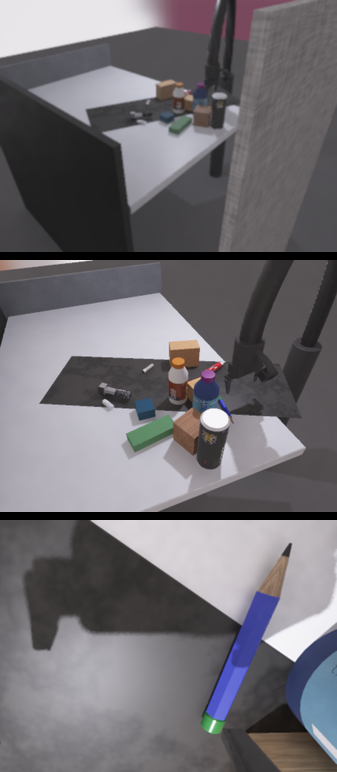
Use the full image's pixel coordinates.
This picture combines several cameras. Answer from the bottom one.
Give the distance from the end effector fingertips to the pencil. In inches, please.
Right now, the pencil is 2.8 inches from the gripper tips.

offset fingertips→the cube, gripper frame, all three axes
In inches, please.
The gripper-frame move from the fingertips to the cube is 3.3 inches to the right, 1.2 inches down and 0.5 inches forward.

